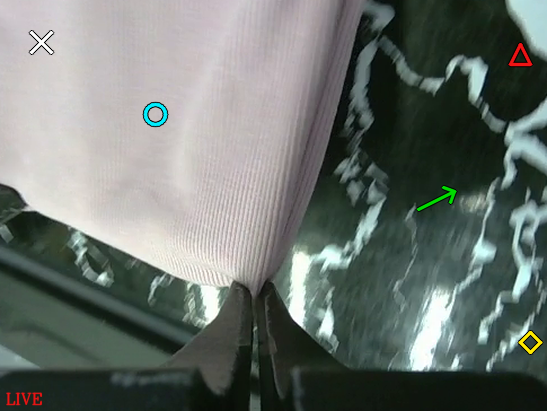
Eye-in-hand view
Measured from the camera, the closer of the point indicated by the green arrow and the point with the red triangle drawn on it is the point with the red triangle drawn on it.
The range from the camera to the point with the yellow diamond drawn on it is 15.9 cm.
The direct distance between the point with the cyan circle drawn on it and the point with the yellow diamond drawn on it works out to 15.9 cm.
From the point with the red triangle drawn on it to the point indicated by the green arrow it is 4.4 cm.
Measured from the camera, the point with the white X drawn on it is 17.4 cm away.
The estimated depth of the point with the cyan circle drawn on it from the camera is 16.0 cm.
